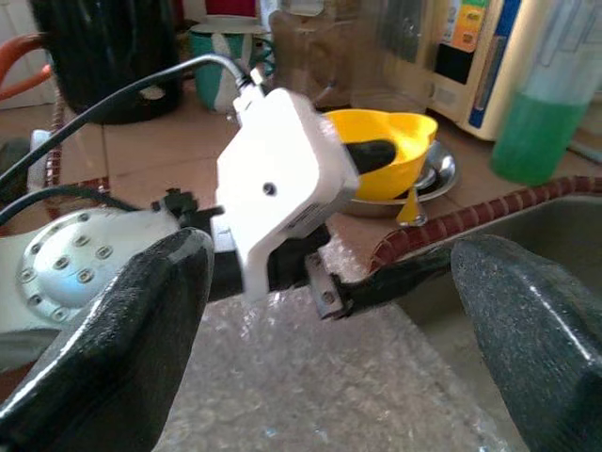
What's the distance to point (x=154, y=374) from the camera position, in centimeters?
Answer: 6.5 cm
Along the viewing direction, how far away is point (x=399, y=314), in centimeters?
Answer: 21.4 cm
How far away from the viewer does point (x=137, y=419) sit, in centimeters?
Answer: 6.2 cm
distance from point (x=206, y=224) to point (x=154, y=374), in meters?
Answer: 0.117 m
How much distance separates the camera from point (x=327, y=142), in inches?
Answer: 5.4 in
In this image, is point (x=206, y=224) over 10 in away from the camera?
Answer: No
